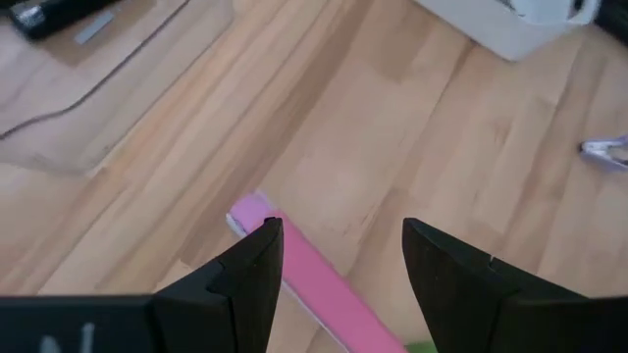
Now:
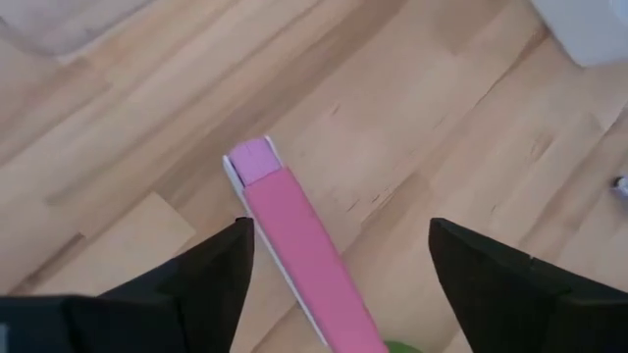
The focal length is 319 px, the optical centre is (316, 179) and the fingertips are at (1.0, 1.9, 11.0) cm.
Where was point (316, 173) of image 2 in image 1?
[307, 210]
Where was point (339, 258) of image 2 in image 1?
[344, 279]
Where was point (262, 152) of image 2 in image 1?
[256, 203]
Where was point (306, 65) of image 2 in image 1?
[278, 124]
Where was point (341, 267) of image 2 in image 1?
[348, 286]
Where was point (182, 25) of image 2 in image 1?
[173, 123]
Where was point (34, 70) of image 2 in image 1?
[71, 187]
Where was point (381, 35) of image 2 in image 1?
[334, 83]
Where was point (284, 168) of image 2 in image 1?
[276, 211]
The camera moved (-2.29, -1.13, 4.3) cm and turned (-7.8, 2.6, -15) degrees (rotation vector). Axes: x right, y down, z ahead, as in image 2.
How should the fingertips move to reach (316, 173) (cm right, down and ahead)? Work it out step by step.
Same point in image 1: (307, 210)
Lens distortion: small
Without the rotation = (307, 210) rotated by (7.8, -2.6, 15) degrees = (291, 162)
Disparity in x = 291 − 316 = -25 px
Pixels from centre = 291 − 316 = -25 px
Depth = (focal length × move right − pixels from centre × move ahead) ÷ disparity = (319 × (-2.29) − (-25) × 4.3) ÷ (-25) = (-730.51 − (-107.5)) ÷ (-25) = -623.01 ÷ (-25) = 24.9 cm
Right of the camera = (x − centre x) × depth ÷ focal length = (316 − 316) × 24.9 ÷ 319 = 0.0 cm
Down from the camera = (y − centre y) × depth ÷ focal length = (173 − 179) × 24.9 ÷ 319 = -0.5 cm
Offset = (right, down, depth) − fingertips = (0.0, -0.5, 24.9) − (1.0, 1.9, 11.0) = (-1.0, -2.4, 13.9) cm
Is that point where the fingertips would close? no
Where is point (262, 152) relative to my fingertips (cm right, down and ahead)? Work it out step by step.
Same point in image 1: (256, 203)
Lens distortion: small
Without the rotation = (256, 203) rotated by (7.8, -2.6, 15) degrees = (242, 142)
Disparity in x = 242 − 262 = -20 px
Pixels from centre = 242 − 316 = -74 px
Depth = (focal length × move right − pixels from centre × move ahead) ÷ disparity = (319 × (-2.29) − (-74) × 4.3) ÷ (-20) = (-730.51 − (-318.2)) ÷ (-20) = -412.31 ÷ (-20) = 20.6 cm
Right of the camera = (x − centre x) × depth ÷ focal length = (262 − 316) × 20.6 ÷ 319 = -3.5 cm
Down from the camera = (y − centre y) × depth ÷ focal length = (152 − 179) × 20.6 ÷ 319 = -1.7 cm
Offset = (right, down, depth) − fingertips = (-3.5, -1.7, 20.6) − (1.0, 1.9, 11.0) = (-4.5, -3.6, 9.6) cm
Is that point where the fingertips would close? no
